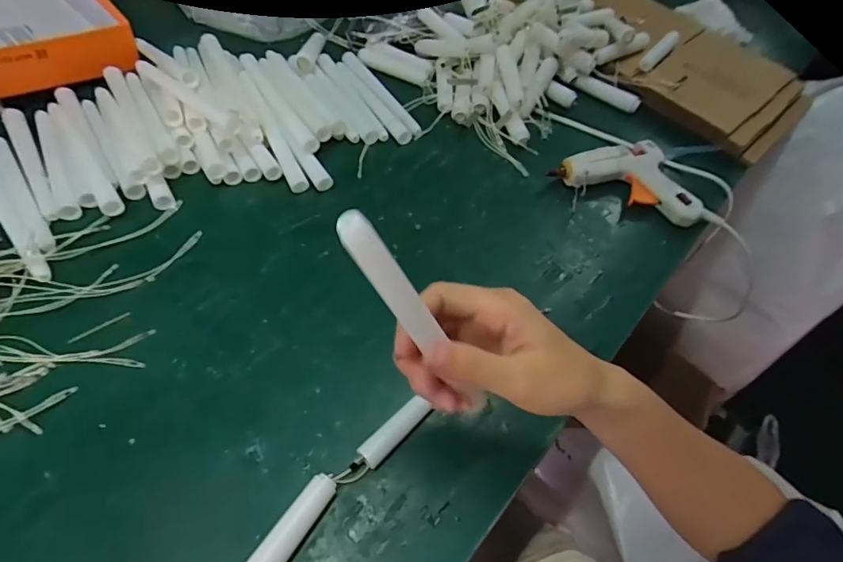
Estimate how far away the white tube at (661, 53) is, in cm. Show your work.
Edge pixels: (639, 70), (679, 33)
Actual size ≈ 6.6 cm
Apparent size = √((679 − 639)² + (70 − 33)²) = 54 px
Focal length ≈ 470 px
Depth = focal length × actual size / apparent size = 470 × 6.6 / 54 = 57.4 cm
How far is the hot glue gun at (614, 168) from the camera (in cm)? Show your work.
Edge pixels: (564, 158), (705, 208)
Actual size ≈ 15.4 cm
Apparent size = √((705 − 564)² + (208 − 158)²) = 150 px
Depth = focal length × actual size / apparent size = 470 × 15.4 / 150 = 48.3 cm
